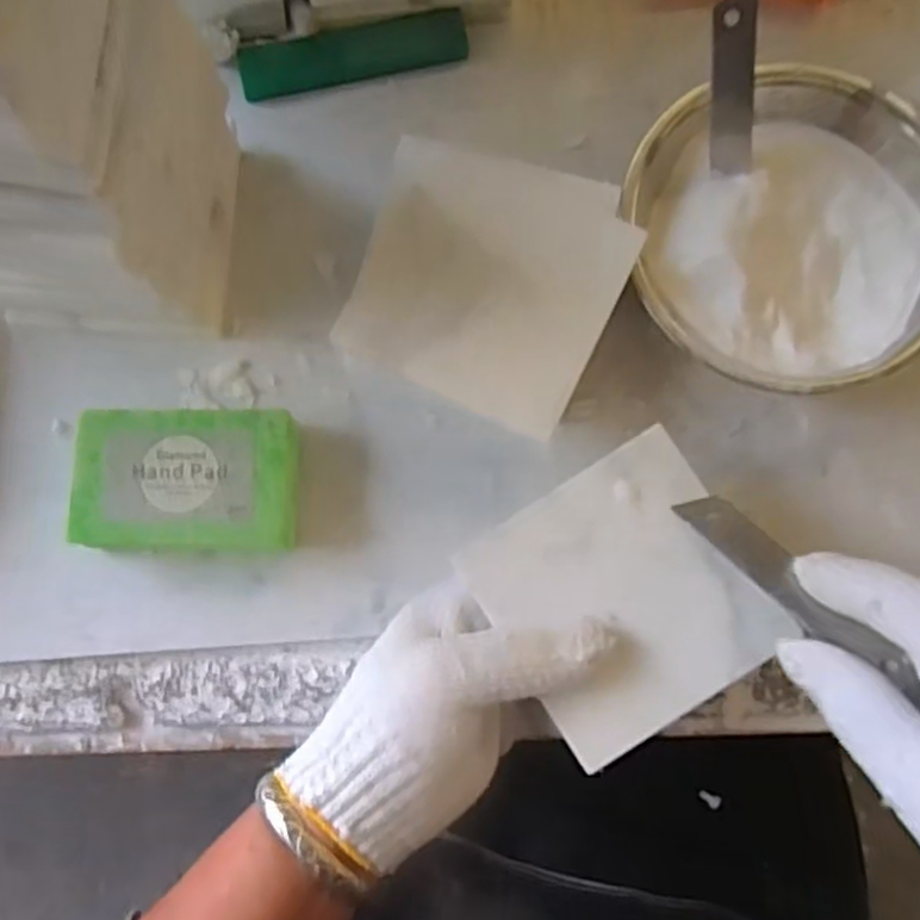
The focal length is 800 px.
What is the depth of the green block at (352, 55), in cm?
40.4
